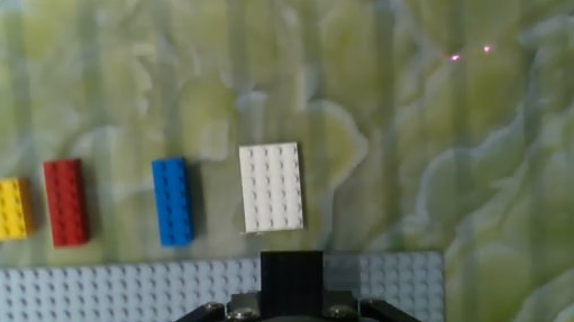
Relative to the camera, pixel [356, 120] sits at a depth of 281 millimeters.
Pixel [522, 61] has a depth from the camera of 278 millimeters.
Seen from the camera, pixel [233, 113] lies at a depth of 282 millimeters.
Pixel [42, 18] is at a depth of 279 millimeters.
From where the picture was taken, pixel [233, 187] is about 284 millimeters away.
Looking through the camera, pixel [199, 174] is about 284 millimeters away.
Measured in 3D, the distance from pixel [199, 174] to pixel [233, 113] is 39 millimeters.
